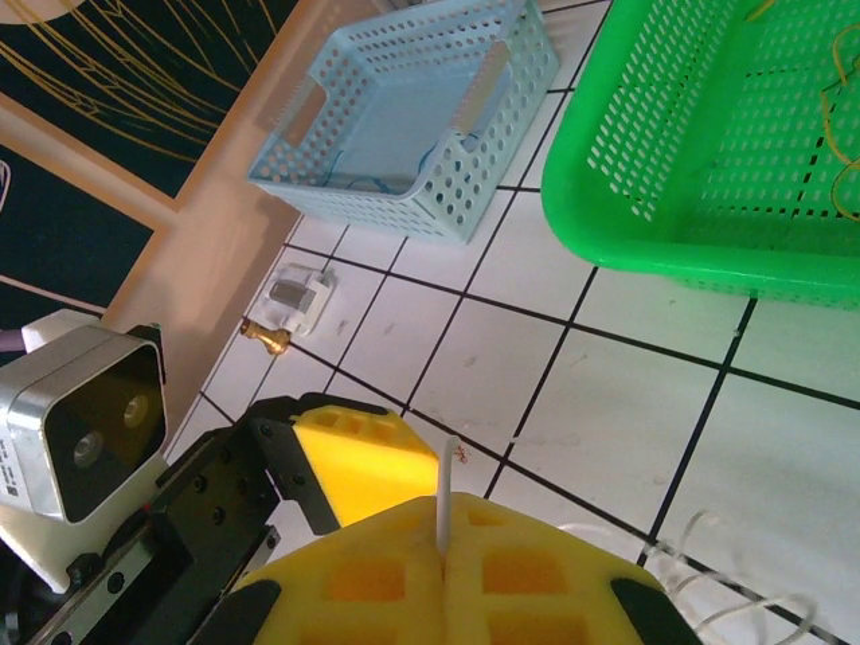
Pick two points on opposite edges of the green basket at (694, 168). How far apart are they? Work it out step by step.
Physical span ≈ 16.1 cm
Edges: (550, 153), (833, 153)
Span in the image = 833 - 550 = 283 px
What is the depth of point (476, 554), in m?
0.069
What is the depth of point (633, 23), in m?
0.303
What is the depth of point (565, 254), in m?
0.381
